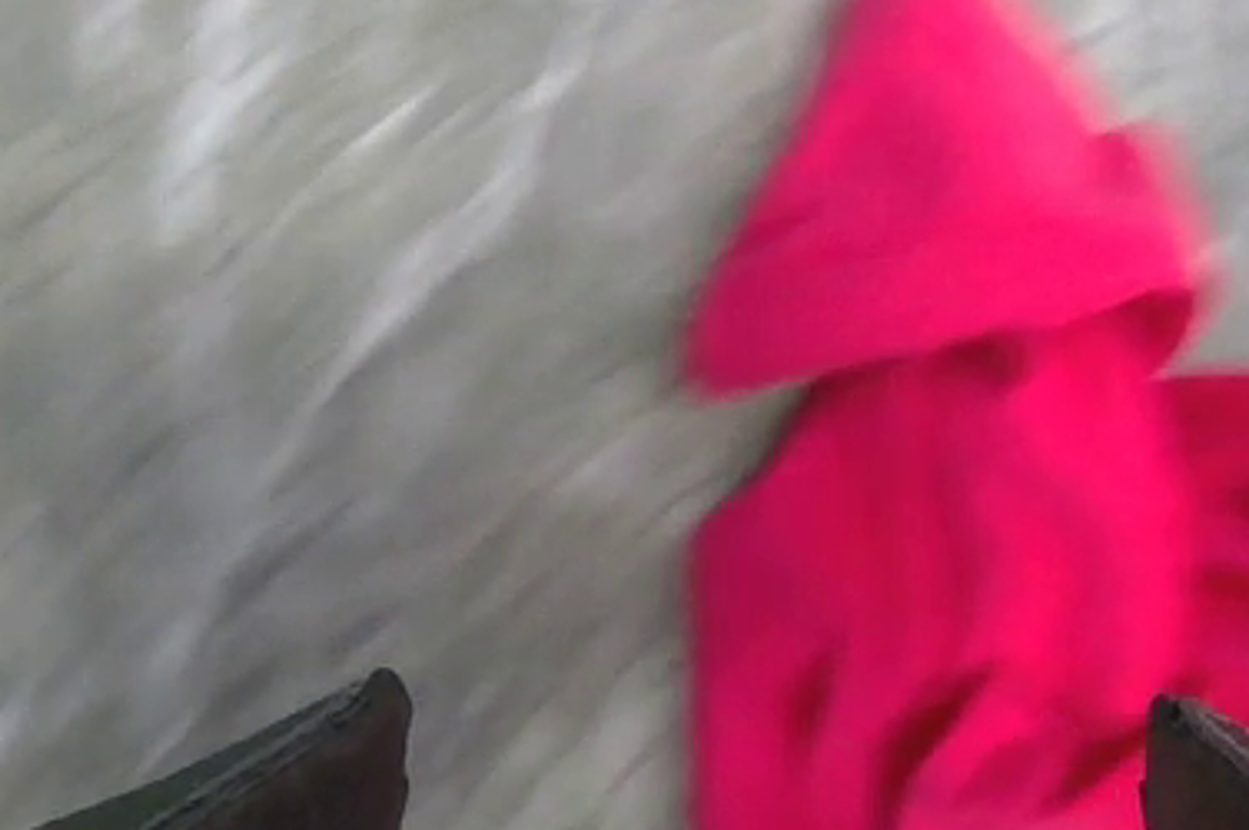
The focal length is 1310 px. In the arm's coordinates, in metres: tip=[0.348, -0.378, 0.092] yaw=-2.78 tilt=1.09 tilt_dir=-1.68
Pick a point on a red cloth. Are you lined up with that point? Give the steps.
Red cloth: at (935, 811)
Spot straight below the gripper: (482, 682)
Offset right in the picture ≈ 0.079 m
Offset up in the picture ≈ -0.025 m
Picture right, in the arm's axes = (cos(yaw), sin(yaw)) = (cos(-2.78), sin(-2.78)) = (-0.935, -0.354)
Picture up, in the arm's axes = (-sin(yaw), cos(yaw)) = (0.354, -0.935)
Move = offset right · picture right + offset up · picture up = 0.079 · (-0.935, -0.354) + (-0.025) · (0.354, -0.935) = (-0.083, -0.005) m
New position = tip + move = (0.348, -0.378) + (-0.083, -0.005) = (0.265, -0.383) m
Distance to move = √((-0.083)² + (-0.005)²) = 0.083 m
Lined up (within 0.02 m)? 0.083 ≥ 0.02, so no
